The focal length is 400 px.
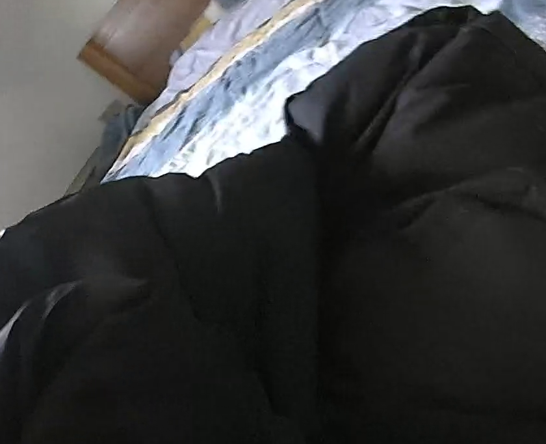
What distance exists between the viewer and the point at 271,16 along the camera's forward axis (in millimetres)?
1173

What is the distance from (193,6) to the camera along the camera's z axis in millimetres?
1513

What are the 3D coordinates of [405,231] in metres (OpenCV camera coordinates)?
(0.048, 0.002, 0.139)

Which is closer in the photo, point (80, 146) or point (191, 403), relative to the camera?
point (191, 403)

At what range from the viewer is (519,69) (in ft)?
0.456

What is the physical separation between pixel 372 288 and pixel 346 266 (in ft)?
0.041

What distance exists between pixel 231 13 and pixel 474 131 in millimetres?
1409

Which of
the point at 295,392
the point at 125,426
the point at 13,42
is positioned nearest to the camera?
the point at 125,426

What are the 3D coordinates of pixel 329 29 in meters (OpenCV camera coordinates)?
(0.107, -0.335, 0.635)

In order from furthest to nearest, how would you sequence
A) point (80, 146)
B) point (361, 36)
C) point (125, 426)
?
point (80, 146) > point (361, 36) > point (125, 426)

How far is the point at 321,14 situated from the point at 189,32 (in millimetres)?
1011

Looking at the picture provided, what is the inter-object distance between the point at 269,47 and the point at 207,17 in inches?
30.90

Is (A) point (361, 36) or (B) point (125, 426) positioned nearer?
(B) point (125, 426)

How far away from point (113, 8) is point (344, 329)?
1.877m

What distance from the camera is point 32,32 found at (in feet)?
5.278

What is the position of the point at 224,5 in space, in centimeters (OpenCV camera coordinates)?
(-15.8, -85.8, 140.3)

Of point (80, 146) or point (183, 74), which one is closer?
point (183, 74)

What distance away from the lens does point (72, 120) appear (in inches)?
76.67

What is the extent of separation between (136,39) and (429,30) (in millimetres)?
1777

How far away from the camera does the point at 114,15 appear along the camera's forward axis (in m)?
1.557

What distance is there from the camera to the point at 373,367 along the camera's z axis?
0.120m

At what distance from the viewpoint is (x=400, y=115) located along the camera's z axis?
159 mm

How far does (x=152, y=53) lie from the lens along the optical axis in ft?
5.484
